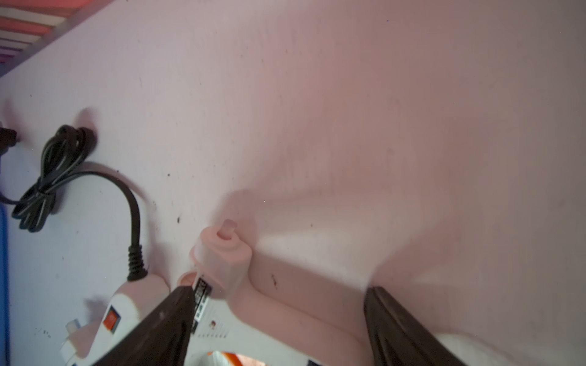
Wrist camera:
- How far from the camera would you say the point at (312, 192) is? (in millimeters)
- 107 millimeters
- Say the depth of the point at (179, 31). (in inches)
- 4.9 inches
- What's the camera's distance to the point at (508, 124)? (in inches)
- 3.1 inches
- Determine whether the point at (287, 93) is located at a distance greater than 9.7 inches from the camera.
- no
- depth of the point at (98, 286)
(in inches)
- 6.7 inches
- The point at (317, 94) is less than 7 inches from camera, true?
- yes
